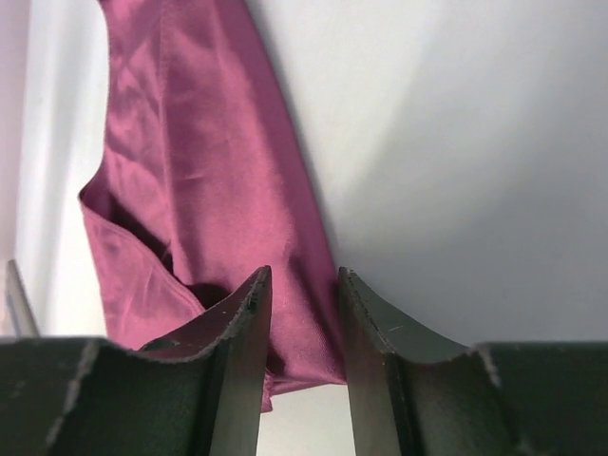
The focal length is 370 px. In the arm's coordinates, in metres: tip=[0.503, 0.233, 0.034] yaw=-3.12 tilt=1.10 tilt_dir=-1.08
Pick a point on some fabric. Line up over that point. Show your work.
Fabric: at (199, 199)
Going straight down, the gripper lands at: (312, 271)
Gap right in the image ≈ -0.081 m
Gap up in the image ≈ 0.037 m
Image right, in the arm's axes = (cos(yaw), sin(yaw)) = (cos(-3.12), sin(-3.12)) = (-1.000, -0.022)
Image up, in the arm's axes = (-sin(yaw), cos(yaw)) = (0.022, -1.000)
Move = gap right × image right + gap up × image up = -0.081 × (-1.000, -0.022) + 0.037 × (0.022, -1.000) = (0.082, -0.035) m
New position = tip + move = (0.503, 0.233) + (0.082, -0.035) = (0.585, 0.198) m
Distance to move = √(0.082² + (-0.035)²) = 0.089 m
Already lined up (within 0.02 m)? 0.089 ≥ 0.02, so no
